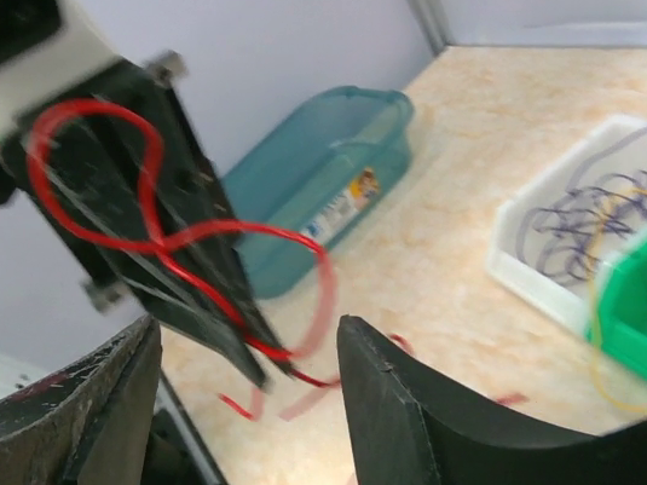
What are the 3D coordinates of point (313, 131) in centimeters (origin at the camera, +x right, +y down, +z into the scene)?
(-1.8, -18.2, 86.3)

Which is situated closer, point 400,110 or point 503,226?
point 503,226

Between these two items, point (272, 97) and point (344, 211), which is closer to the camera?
point (344, 211)

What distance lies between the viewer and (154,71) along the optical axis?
19.6 cm

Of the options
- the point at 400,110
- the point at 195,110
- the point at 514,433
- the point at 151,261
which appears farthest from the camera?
the point at 195,110

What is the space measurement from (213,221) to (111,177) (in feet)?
0.133

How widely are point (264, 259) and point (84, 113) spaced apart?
0.464 metres

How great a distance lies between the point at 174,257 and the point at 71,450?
0.388 feet

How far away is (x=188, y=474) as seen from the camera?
1.811ft

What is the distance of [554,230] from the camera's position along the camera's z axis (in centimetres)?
49.8

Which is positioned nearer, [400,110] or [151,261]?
[151,261]

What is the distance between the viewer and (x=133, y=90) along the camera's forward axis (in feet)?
0.596

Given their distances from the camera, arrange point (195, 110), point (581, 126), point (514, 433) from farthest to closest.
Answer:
point (195, 110), point (581, 126), point (514, 433)

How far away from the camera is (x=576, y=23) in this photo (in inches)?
30.28

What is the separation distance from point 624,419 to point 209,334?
0.352 meters

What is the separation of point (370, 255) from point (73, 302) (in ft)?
1.490

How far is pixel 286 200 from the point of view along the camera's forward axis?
851mm

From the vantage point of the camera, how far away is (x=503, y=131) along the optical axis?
70.4cm

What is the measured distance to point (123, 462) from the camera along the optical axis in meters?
0.102

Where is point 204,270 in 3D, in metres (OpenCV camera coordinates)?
(-0.044, 0.010, 0.191)

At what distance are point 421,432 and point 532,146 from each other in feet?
2.100

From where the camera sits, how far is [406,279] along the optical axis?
608 millimetres

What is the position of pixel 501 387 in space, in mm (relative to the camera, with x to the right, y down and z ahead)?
(153, 126, 470)
